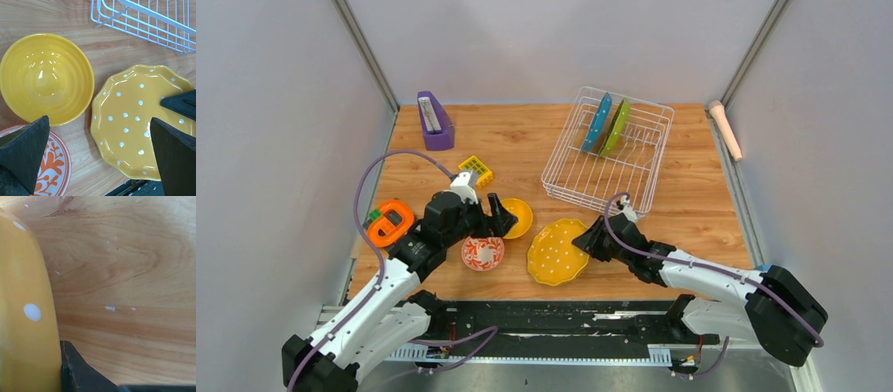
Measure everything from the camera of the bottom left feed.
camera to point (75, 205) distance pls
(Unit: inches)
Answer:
roughly 7.3 in
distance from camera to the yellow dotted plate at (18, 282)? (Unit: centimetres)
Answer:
roughly 10.3 cm
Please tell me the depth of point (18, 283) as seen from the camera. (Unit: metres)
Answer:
roughly 0.103 m
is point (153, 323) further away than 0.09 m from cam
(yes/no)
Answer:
yes
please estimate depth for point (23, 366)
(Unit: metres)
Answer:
roughly 0.090 m
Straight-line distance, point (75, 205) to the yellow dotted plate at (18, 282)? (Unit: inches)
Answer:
roughly 3.8 in
